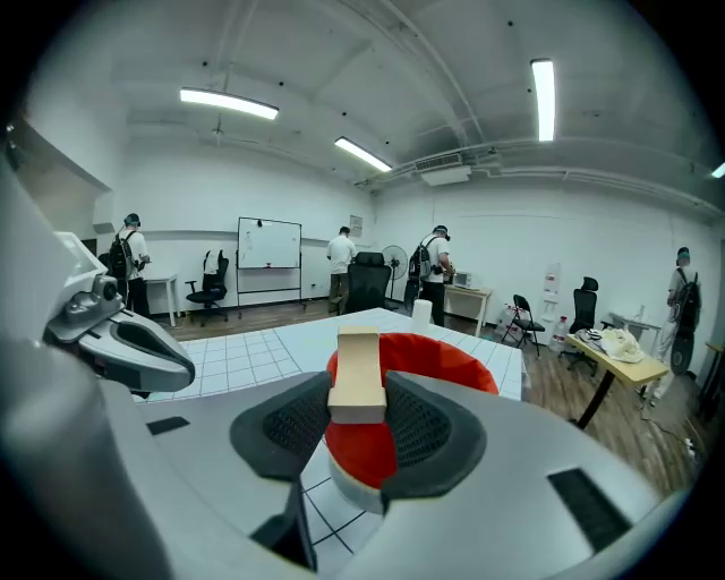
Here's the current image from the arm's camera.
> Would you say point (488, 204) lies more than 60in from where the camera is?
Yes.
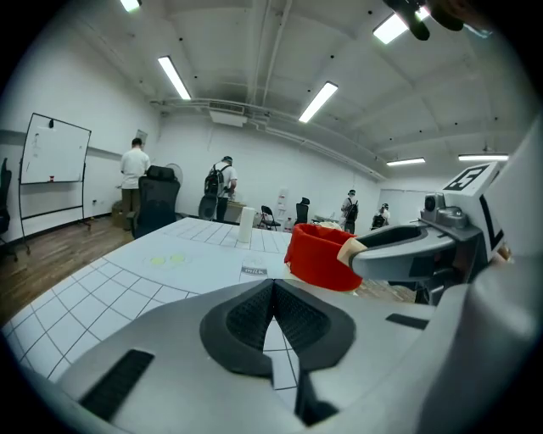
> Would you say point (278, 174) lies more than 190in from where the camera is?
No.
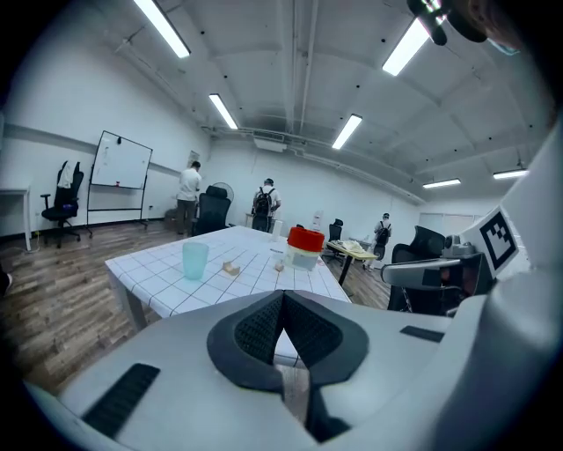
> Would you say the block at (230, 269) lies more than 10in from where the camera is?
Yes.
